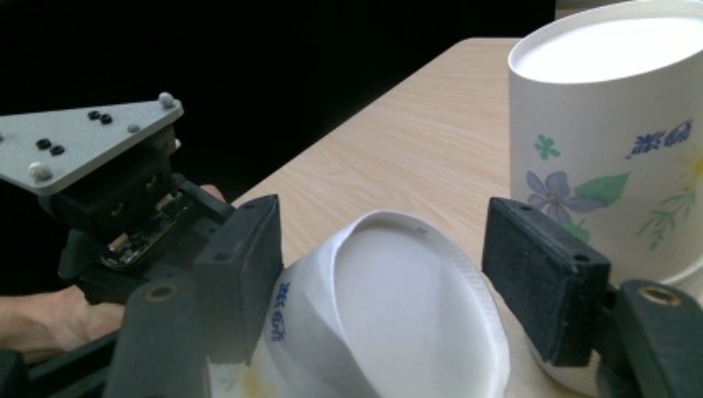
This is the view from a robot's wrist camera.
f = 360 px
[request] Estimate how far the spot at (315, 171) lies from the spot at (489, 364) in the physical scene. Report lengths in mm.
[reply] Around 417 mm.
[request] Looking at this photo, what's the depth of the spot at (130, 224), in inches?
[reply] I'd estimate 7 in.
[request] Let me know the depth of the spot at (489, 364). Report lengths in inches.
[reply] I'd say 4 in.
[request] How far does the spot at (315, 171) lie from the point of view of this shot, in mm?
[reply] Its depth is about 491 mm.
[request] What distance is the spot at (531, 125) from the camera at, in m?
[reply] 0.12 m from the camera.
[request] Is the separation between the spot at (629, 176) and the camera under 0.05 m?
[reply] Nope.
